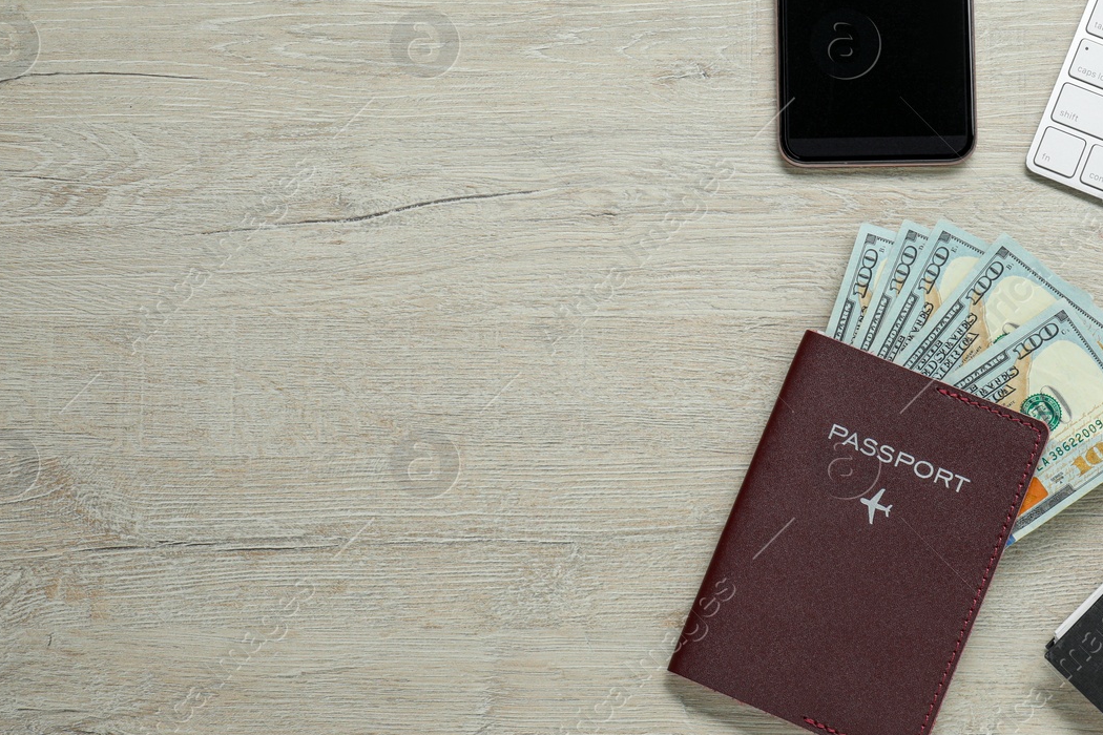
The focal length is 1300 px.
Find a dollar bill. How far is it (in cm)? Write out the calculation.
Location: (1068, 407)
Endpoints: (1027, 323), (1095, 486)
Size in pixels = √((1095 - 1027)² + (486 - 323)²) = 177 px
True size ≈ 7.0 cm
Distance = focal length × true size / size in pixels = 1300 × 7.0 / 177 = 51.4 cm
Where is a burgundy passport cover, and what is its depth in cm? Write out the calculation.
Location: (859, 548)
Endpoints: (792, 719), (927, 380)
Size in pixels = √((927 - 792)² + (719 - 380)²) = 365 px
True size ≈ 14.3 cm
Distance = focal length × true size / size in pixels = 1300 × 14.3 / 365 = 50.9 cm
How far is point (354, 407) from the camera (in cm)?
53.1
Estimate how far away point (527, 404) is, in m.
0.529
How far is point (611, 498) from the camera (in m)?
0.526
